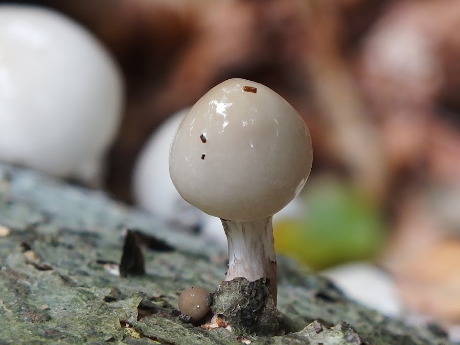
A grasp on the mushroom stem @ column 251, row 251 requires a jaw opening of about 0.006 meters.
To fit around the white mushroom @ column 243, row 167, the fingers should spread 0.017 meters.
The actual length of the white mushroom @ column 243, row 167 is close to 0.027 meters.
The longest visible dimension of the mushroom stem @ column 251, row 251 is 0.012 meters.
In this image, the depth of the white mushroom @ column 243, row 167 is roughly 0.096 meters.
